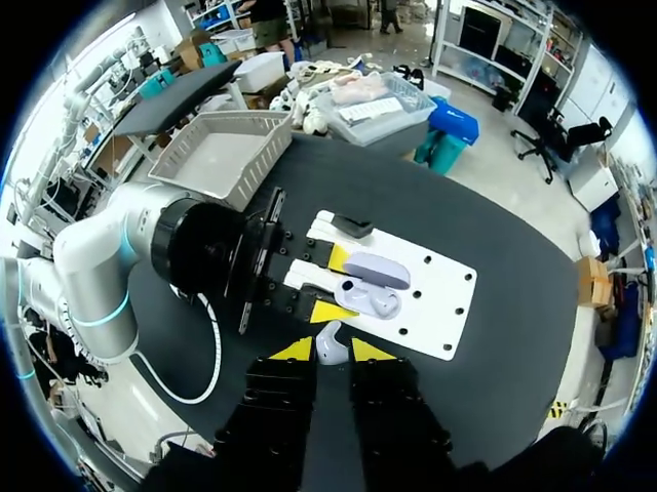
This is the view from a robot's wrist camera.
- Say the depth of the case at (368, 299).
- I'd estimate 0.148 m.
- If I drew a straight line from the case at (368, 299) to pixel (471, 166), how long would it be?
- ~1.718 m
- What's the difference between how far pixel (336, 90) is and how far pixel (282, 145) is from the camera?
- Roughly 0.290 m.
- distance from camera to pixel (471, 166)?
- Looks like 1.307 m.
- What's the spatial distance between pixel (336, 90) and pixel (429, 201)?
- The distance is about 0.707 m.
